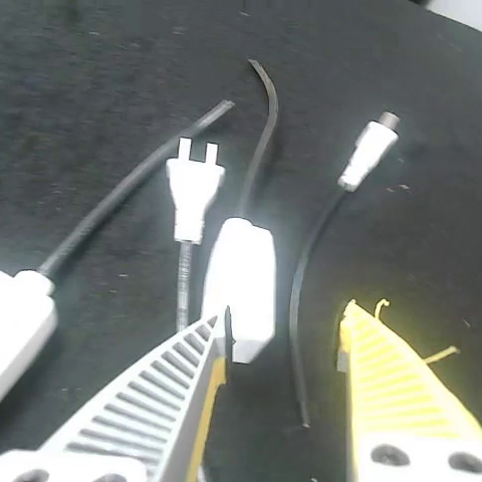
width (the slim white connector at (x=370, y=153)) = 17 millimetres.
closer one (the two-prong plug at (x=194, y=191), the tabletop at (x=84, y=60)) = The two-prong plug.
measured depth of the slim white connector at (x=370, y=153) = 258 millimetres.
